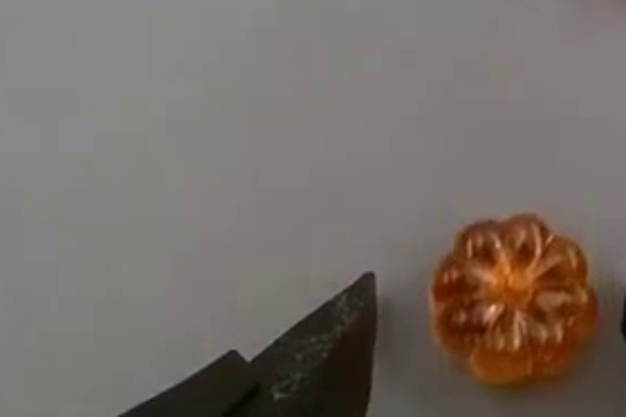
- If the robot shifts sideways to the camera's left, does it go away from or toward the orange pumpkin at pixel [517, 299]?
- Away from
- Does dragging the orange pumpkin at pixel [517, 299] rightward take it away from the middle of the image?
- Yes
